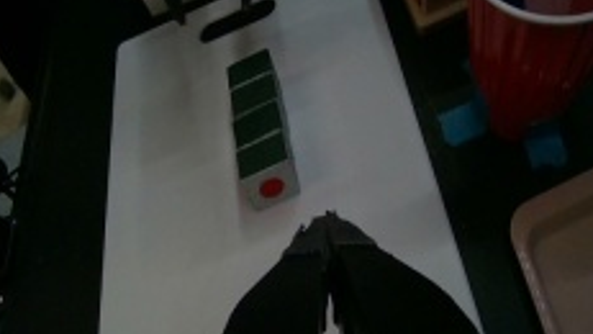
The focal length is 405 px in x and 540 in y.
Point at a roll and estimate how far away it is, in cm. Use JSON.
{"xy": [260, 129], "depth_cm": 29.3}
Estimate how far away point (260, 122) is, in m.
0.295
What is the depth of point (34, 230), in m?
0.364
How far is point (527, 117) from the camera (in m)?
0.260
